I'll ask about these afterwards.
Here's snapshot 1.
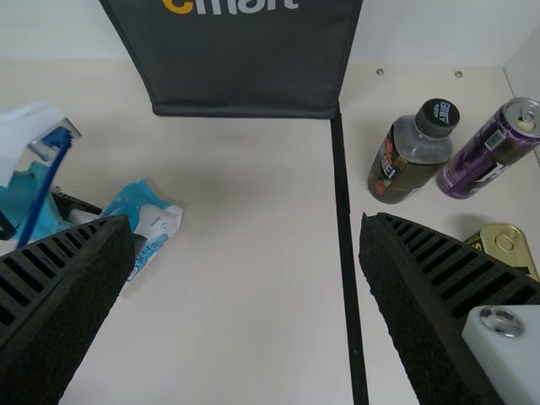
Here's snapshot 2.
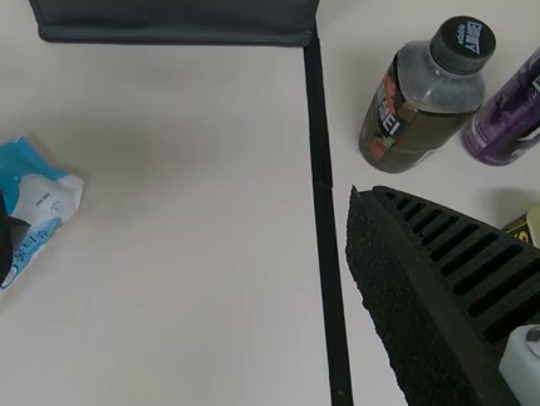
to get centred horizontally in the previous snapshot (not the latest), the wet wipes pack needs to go right.
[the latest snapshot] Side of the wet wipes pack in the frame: left.
